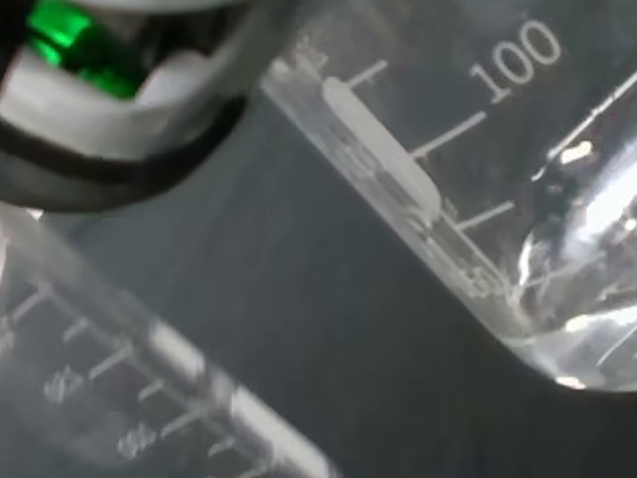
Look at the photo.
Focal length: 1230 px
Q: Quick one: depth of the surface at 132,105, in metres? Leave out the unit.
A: 0.115
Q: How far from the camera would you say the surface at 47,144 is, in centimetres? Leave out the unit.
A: 11.6
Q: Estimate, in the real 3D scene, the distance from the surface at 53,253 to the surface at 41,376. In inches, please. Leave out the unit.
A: 0.7
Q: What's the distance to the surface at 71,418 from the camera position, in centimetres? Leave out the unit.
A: 17.3
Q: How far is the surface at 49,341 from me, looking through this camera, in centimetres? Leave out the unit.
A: 17.0
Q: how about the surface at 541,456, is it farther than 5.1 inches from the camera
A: yes
